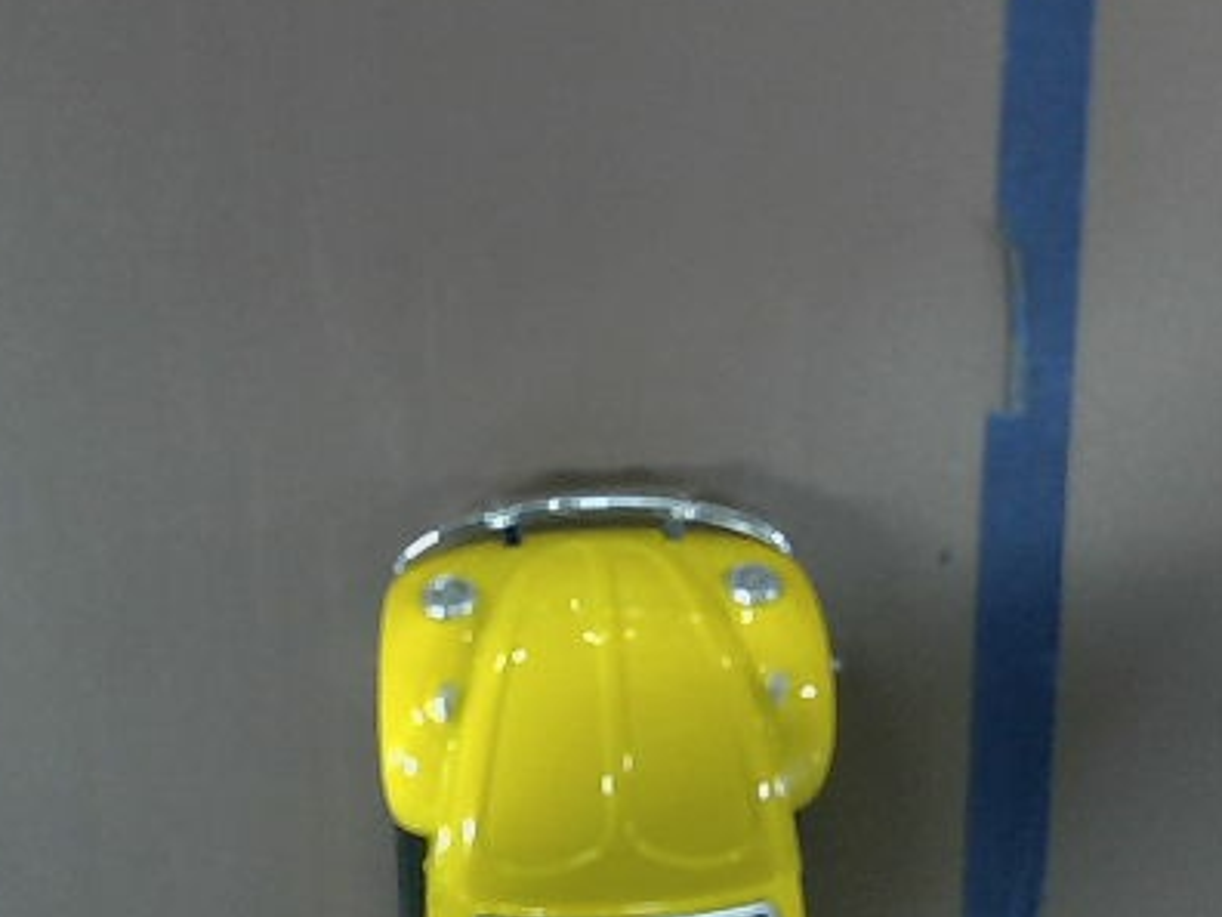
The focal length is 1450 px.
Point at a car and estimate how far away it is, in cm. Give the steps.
Position in the image: (603, 659)
Edges: (424, 890), (800, 890)
Apparent size = 800 - 424 = 376 px
Actual size ≈ 3.6 cm
Distance = focal length × actual size / apparent size = 1450 × 3.6 / 376 = 13.9 cm
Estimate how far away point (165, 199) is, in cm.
16.0
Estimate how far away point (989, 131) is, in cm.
16.1
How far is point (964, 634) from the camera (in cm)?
17.5
